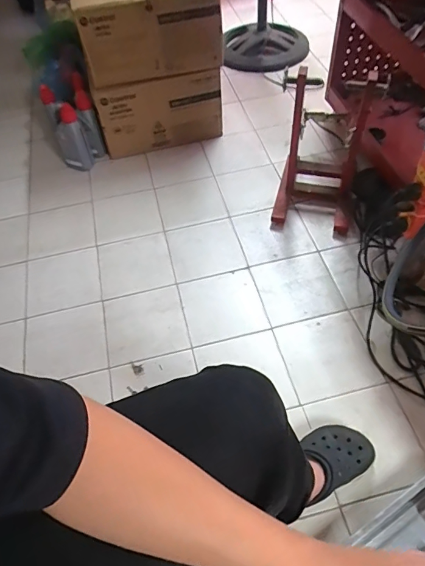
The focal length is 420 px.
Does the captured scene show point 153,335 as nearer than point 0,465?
No

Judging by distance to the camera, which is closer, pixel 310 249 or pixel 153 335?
pixel 153 335

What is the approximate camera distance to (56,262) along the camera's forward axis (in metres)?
1.209

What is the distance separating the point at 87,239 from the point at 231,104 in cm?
84.3

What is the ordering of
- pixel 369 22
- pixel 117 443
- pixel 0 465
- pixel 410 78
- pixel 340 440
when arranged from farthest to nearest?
pixel 410 78, pixel 369 22, pixel 340 440, pixel 117 443, pixel 0 465

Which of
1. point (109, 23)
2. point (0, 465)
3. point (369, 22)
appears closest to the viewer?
point (0, 465)

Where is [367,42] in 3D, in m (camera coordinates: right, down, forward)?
(0.527, -0.820, 1.433)

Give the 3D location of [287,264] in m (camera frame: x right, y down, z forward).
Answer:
(0.209, -0.052, 1.170)

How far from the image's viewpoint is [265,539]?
1.015ft

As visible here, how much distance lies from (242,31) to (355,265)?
1496mm

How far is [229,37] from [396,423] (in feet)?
6.020

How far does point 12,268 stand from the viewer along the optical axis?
1.253 meters

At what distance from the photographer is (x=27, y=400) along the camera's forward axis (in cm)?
26.7

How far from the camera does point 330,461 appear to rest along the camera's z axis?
0.793 meters

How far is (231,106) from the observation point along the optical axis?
5.574 ft

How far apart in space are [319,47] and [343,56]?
2.956ft

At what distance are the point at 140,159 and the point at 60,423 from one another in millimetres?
1354

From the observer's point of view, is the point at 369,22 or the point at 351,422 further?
the point at 369,22

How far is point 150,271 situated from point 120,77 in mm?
608

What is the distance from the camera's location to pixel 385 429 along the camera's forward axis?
0.872 metres

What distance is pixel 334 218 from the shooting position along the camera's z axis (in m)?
1.242

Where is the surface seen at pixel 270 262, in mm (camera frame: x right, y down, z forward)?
(161, -57, 1176)

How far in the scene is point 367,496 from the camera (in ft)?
2.638
